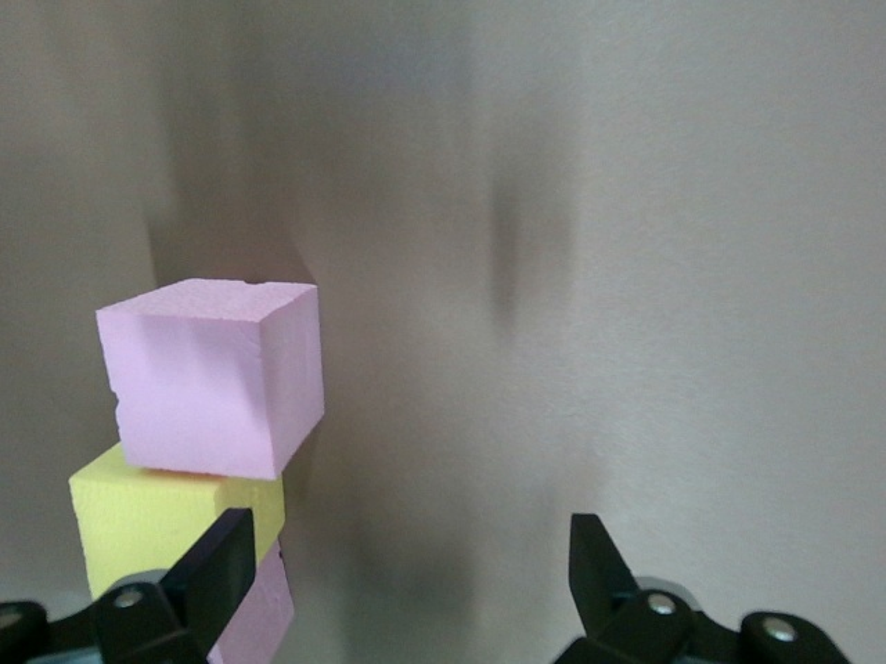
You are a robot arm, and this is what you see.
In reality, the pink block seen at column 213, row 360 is 8.0 centimetres wide.
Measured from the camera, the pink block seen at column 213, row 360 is 18.0 centimetres away.
